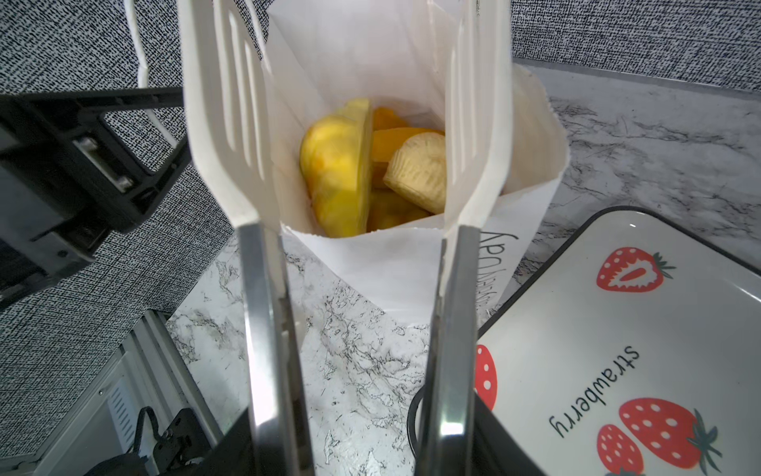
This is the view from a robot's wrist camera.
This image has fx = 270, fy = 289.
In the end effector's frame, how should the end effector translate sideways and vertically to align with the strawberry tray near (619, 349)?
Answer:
Right 9.5 inches; down 5.1 inches
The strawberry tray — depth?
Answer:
~10.4 inches
